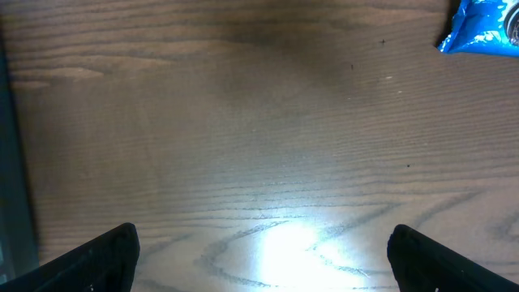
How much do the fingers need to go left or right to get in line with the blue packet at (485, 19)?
Right 19.8 cm.
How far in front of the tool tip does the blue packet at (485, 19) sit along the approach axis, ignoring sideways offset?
18.6 cm.
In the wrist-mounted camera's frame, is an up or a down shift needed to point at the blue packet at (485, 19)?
Up.
